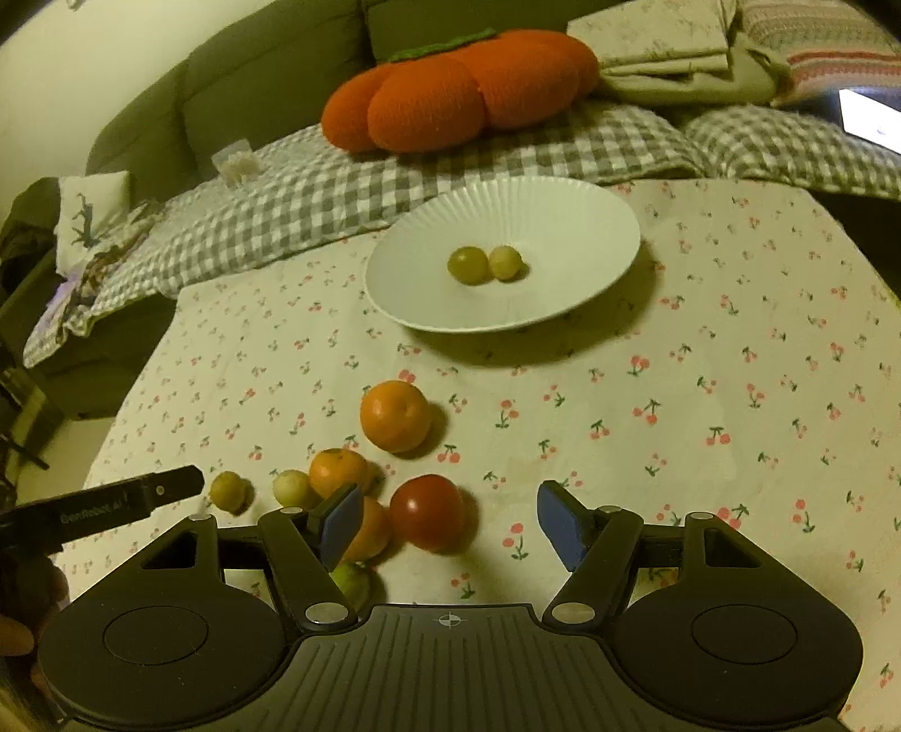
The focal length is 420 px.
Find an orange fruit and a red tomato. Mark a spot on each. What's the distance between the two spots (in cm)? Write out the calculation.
Orange fruit: pixel (395, 413), depth ≈ 23.2 cm
Red tomato: pixel (427, 512), depth ≈ 19.4 cm
Offset in the image plane ≈ 4.9 cm
Depth offset = 23.2 - 19.4 = 3.8 cm
Straight-line distance = sqrt(offset in the image plane^2 + depth offset^2) = sqrt(4.9^2 + 3.8^2) = 6.2 cm
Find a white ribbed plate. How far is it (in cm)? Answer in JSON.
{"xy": [577, 237], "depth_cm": 31.2}
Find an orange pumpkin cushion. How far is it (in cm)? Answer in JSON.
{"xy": [514, 80], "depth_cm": 33.9}
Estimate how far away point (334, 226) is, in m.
0.439
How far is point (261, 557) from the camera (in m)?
0.079
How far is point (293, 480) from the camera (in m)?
0.229
